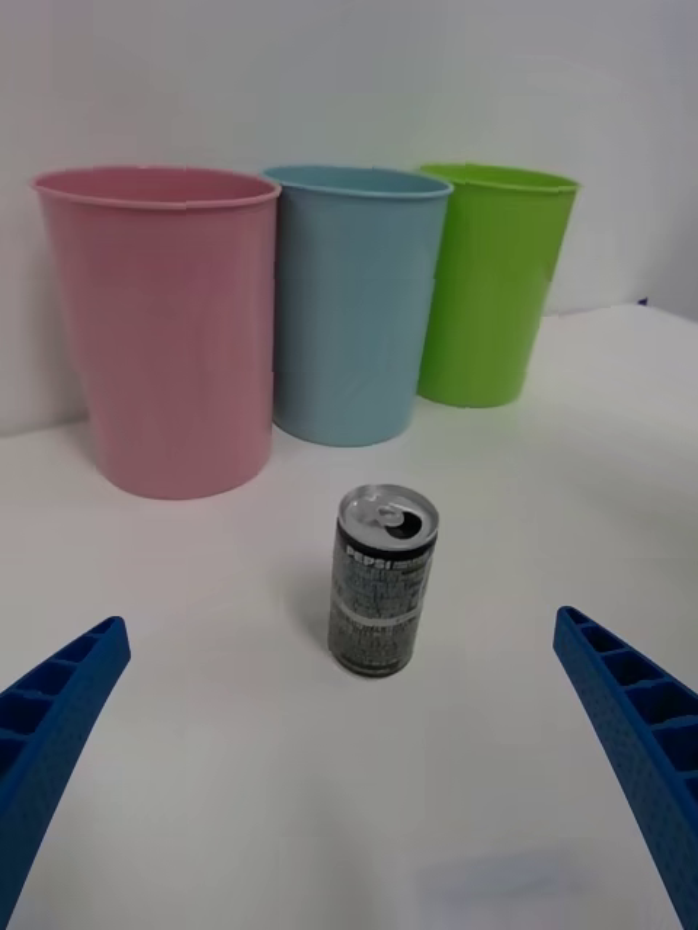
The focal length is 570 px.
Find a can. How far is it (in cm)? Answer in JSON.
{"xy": [384, 581], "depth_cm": 28.6}
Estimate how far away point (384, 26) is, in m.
0.515
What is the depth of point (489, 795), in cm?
27.4
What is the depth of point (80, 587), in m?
0.375
